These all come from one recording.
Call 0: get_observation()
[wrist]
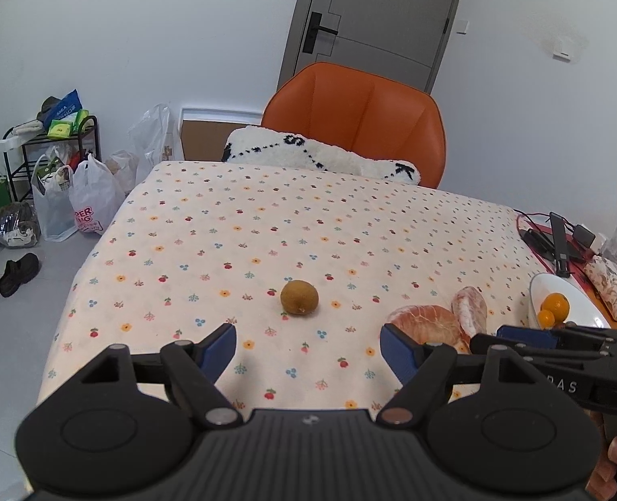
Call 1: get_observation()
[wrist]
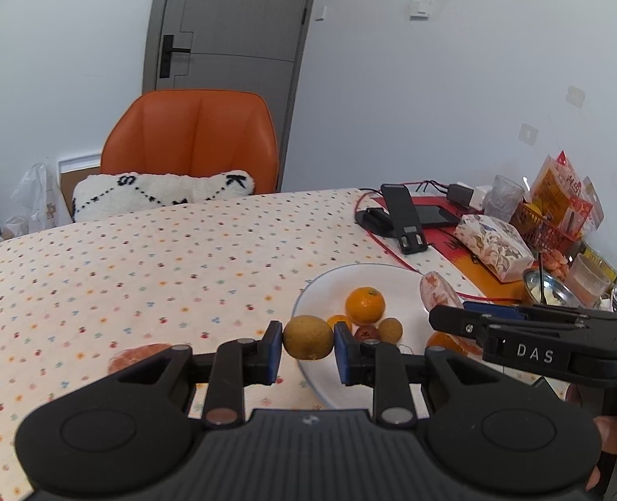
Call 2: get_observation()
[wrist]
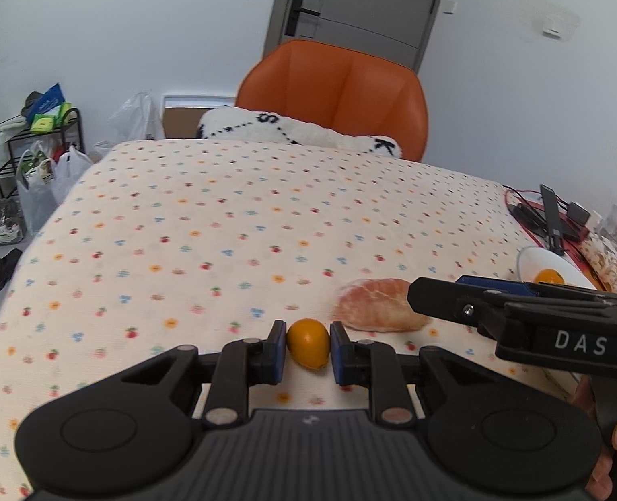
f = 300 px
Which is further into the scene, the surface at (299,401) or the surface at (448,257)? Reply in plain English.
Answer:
Between the surface at (299,401) and the surface at (448,257), the more distant from the lens is the surface at (448,257).
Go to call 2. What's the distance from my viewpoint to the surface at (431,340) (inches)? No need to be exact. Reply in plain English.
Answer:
The picture puts the surface at (431,340) at a depth of 8 in.
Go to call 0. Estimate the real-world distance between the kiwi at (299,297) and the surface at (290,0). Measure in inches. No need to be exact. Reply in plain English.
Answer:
The surface at (290,0) lies at a distance from the kiwi at (299,297) of about 61 in.
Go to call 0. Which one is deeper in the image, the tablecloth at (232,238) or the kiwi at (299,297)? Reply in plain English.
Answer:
Of the kiwi at (299,297) and the tablecloth at (232,238), the one farther from the camera is the tablecloth.
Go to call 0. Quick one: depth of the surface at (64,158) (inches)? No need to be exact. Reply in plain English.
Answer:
Along the camera's viewing axis, the surface at (64,158) is 44 in out.
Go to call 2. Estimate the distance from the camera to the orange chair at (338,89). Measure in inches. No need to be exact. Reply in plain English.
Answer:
In camera coordinates, the orange chair at (338,89) has a depth of 27 in.
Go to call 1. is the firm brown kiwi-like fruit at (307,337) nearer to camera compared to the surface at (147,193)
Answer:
Yes.
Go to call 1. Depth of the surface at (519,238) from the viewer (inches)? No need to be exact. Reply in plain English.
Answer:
The picture puts the surface at (519,238) at a depth of 17 in.
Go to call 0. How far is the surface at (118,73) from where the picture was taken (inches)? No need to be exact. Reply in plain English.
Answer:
The distance from the camera to the surface at (118,73) comes out to 44 in.
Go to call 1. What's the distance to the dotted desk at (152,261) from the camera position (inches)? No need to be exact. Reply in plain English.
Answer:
Measured from the camera, the dotted desk at (152,261) is 13 in away.
